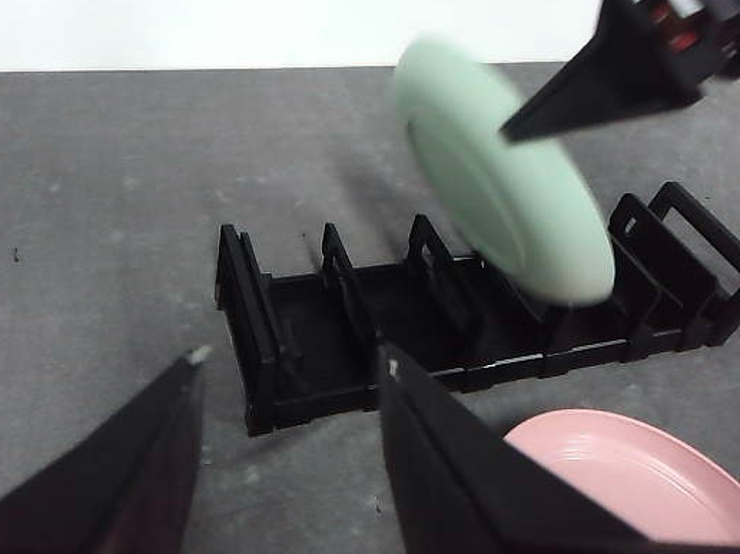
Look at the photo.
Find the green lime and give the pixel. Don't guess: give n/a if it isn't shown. n/a
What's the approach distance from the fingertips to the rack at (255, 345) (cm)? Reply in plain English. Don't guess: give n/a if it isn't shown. The rack at (255, 345): 23.2 centimeters.
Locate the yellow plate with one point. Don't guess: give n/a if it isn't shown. n/a
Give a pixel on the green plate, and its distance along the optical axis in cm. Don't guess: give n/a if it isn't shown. (505, 189), 32.0 centimeters
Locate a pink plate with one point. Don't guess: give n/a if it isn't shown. (626, 475)
